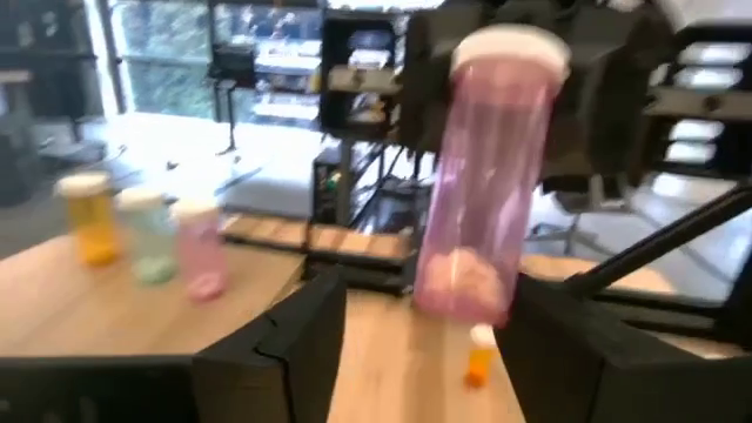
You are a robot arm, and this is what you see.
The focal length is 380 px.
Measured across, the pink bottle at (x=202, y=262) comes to 1.0 inches.
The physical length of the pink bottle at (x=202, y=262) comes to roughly 2.5 inches.
